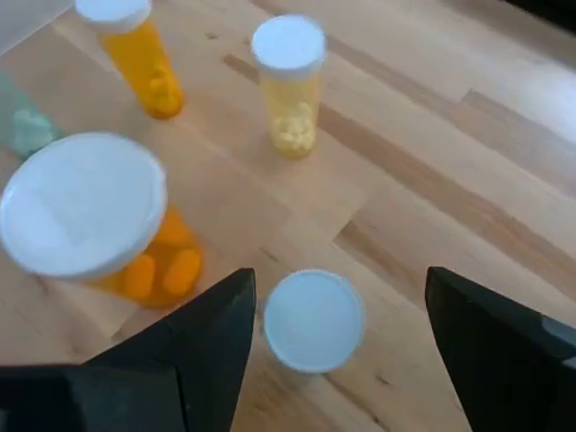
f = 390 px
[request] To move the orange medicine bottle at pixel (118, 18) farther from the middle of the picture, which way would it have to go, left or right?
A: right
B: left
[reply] B
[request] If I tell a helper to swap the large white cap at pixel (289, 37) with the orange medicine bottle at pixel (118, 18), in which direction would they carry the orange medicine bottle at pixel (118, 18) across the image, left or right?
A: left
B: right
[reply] B
